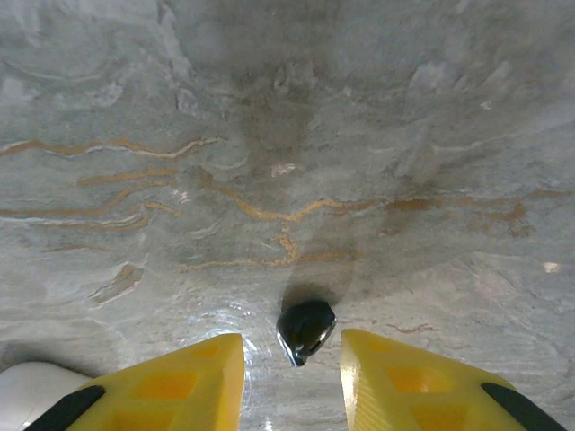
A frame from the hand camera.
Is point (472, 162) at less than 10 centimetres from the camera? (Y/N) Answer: Y
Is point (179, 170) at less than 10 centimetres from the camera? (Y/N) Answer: Y
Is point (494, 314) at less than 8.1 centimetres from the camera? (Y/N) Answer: N
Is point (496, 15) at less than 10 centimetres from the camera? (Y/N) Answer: Y
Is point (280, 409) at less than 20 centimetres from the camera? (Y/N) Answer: Y
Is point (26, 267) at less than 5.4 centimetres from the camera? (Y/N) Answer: N
